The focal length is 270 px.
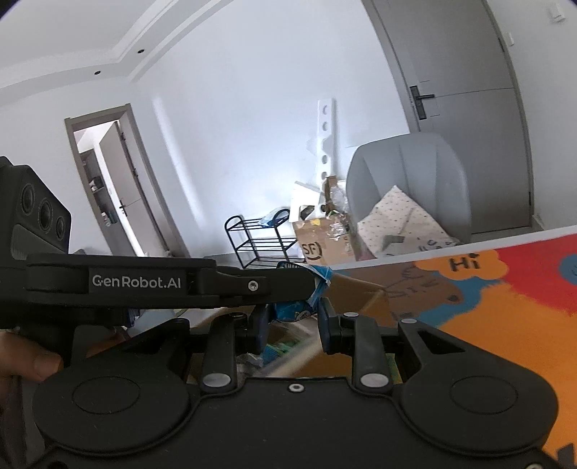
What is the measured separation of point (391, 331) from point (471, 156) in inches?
73.55

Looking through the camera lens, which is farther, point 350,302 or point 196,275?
point 350,302

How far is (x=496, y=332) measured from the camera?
24.1cm

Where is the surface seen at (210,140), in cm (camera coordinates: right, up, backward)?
(-76.1, 86.2, -219.5)

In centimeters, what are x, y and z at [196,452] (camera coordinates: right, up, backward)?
(-1.8, -3.8, -3.4)

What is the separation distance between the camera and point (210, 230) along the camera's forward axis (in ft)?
8.777

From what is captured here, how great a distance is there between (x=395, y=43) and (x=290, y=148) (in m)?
1.097

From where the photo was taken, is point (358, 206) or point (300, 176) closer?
point (358, 206)

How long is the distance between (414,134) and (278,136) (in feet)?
4.024

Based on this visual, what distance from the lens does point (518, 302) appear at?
0.258m

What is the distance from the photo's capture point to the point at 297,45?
5.152 ft

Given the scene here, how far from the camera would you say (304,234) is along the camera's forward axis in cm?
188.1

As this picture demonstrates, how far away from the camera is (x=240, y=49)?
171.6 cm

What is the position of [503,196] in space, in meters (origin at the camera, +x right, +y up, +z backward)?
(1.447, 0.295, -1.466)

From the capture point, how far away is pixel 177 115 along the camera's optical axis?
7.239 ft

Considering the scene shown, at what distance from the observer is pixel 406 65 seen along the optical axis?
1.372 m

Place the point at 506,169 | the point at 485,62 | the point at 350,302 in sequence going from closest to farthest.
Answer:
the point at 350,302
the point at 485,62
the point at 506,169

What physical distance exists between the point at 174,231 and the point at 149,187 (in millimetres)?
551

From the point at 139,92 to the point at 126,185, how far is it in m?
1.074

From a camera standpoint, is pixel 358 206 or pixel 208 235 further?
pixel 208 235

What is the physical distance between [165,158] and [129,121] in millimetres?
623

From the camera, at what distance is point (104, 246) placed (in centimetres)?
192.9

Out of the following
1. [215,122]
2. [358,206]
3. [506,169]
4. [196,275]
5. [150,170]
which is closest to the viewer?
[196,275]
